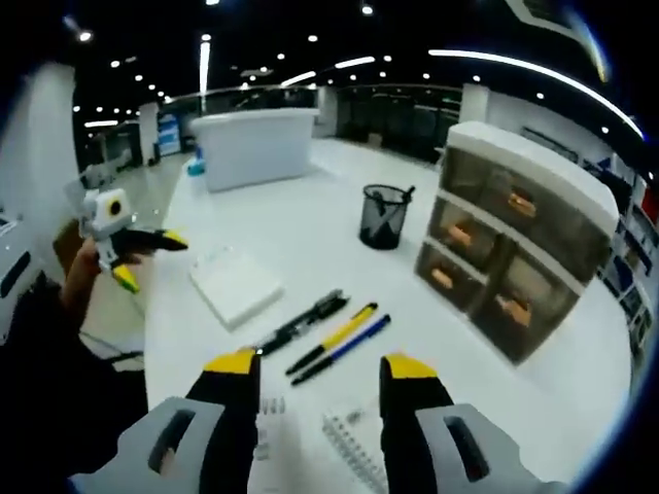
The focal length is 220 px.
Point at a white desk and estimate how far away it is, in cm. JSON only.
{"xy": [299, 226], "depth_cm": 44.0}
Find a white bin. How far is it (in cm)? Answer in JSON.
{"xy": [252, 144], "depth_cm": 56.6}
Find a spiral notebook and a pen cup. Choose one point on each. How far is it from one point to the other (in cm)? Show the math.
Spiral notebook: at (349, 437), depth ≈ 13.5 cm
Pen cup: at (384, 216), depth ≈ 34.4 cm
Gap across the image ≈ 23.1 cm
Depth gap = 34.4 - 13.5 = 20.9 cm
Total distance = sqrt(gap across the image^2 + depth gap^2) = sqrt(23.1^2 + 20.9^2) = 31.2 cm
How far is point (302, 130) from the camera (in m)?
0.608
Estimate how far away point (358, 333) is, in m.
0.239
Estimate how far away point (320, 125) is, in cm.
547.6
